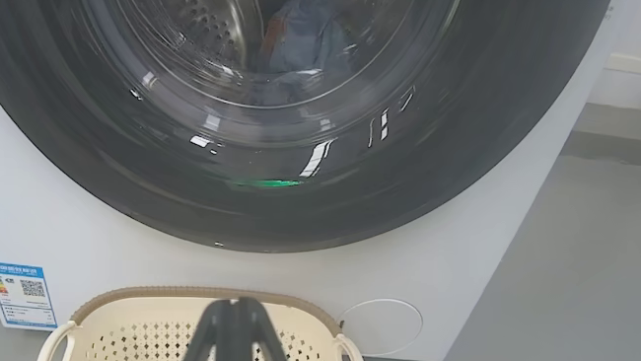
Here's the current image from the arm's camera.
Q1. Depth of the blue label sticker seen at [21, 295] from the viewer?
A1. 19.7 inches.

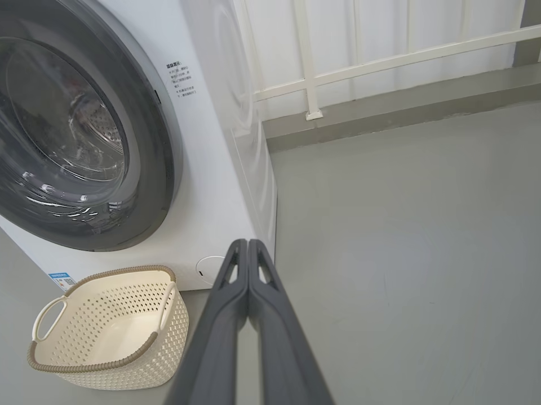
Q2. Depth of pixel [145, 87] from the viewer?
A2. 13.0 inches.

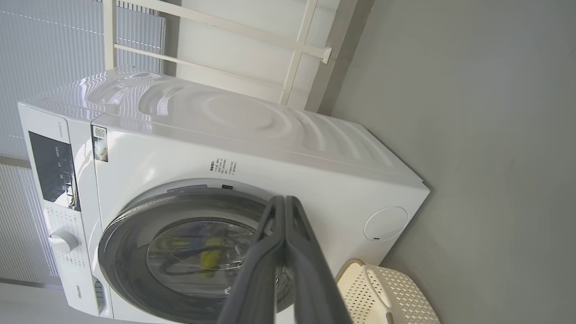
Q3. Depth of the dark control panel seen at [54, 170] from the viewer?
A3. 16.6 inches.

